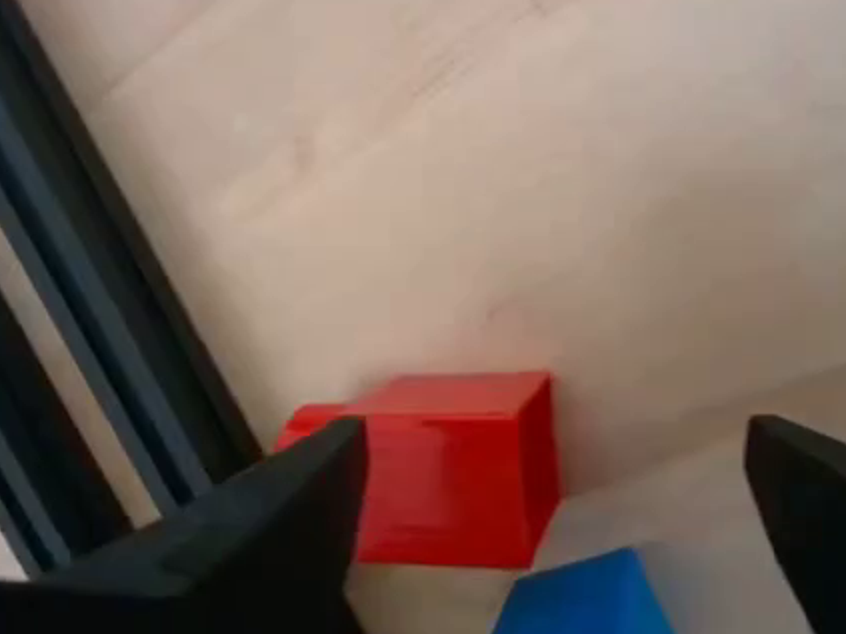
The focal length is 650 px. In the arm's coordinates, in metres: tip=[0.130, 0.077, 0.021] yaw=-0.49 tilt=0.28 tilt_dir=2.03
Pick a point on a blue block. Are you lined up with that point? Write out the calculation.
Blue block: at (567, 623)
Spot straight below the gripper: (574, 396)
Error right in the image ≈ 0.002 m
Error up in the image ≈ -0.041 m
Image right, in the arm's axes = (cos(yaw), sin(yaw)) = (cos(-0.49), sin(-0.49)) = (0.882, -0.471)
Image up, in the arm's axes = (-sin(yaw), cos(yaw)) = (0.471, 0.882)
Move = error right × image right + error up × image up = 0.002 × (0.882, -0.471) + (-0.041) × (0.471, 0.882) = (-0.018, -0.037) m
Goal = tip + move = (0.130, 0.077) + (-0.018, -0.037) = (0.112, 0.040) m
Length of the move = √((-0.018)² + (-0.037)²) = 0.041 m
Lined up (within 0.02 m)? 0.041 ≥ 0.02, so no
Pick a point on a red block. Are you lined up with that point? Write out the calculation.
Red block: at (437, 469)
Spot straight below the gripper: (574, 396)
Error right in the image ≈ -0.022 m
Error up in the image ≈ -0.007 m
Image right, in the arm's axes = (cos(yaw), sin(yaw)) = (cos(-0.49), sin(-0.49)) = (0.882, -0.471)
Image up, in the arm's axes = (-sin(yaw), cos(yaw)) = (0.471, 0.882)
Move = error right × image right + error up × image up = -0.022 × (0.882, -0.471) + (-0.007) × (0.471, 0.882) = (-0.023, 0.004) m
Goal = tip + move = (0.130, 0.077) + (-0.023, 0.004) = (0.107, 0.081) m
Length of the move = √((-0.023)² + 0.004²) = 0.023 m
Lined up (within 0.02 m)? 0.023 ≥ 0.02, so no
